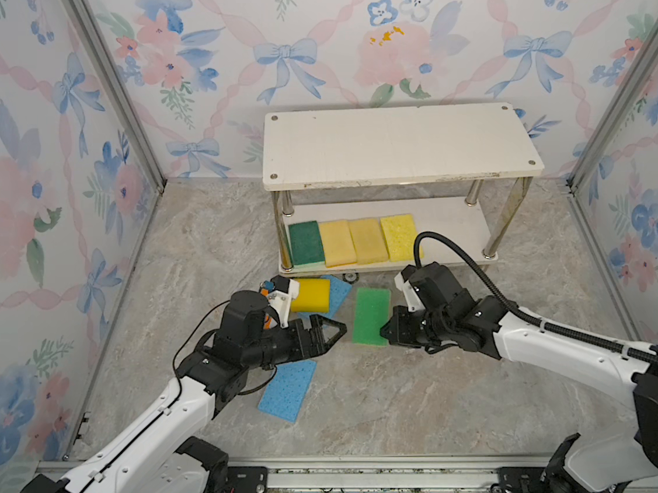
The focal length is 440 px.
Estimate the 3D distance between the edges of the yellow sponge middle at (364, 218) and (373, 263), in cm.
12.0
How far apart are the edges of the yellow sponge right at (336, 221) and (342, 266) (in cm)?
11.3
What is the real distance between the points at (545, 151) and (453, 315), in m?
0.74
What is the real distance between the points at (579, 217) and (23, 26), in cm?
131.0
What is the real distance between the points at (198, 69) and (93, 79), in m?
0.22
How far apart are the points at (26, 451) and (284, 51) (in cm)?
91.3
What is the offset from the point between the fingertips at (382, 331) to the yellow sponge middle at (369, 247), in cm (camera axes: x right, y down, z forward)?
-1.5, -15.8, 14.0
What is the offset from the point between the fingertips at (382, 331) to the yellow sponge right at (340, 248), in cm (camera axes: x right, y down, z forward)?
-8.3, -15.5, 13.5
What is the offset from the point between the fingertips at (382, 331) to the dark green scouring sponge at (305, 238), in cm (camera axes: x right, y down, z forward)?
-16.3, -17.7, 15.0
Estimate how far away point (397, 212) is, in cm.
107.5
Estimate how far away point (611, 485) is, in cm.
59.4
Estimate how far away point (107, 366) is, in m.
0.91
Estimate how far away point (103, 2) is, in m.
0.89
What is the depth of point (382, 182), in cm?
76.2
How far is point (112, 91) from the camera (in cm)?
100.2
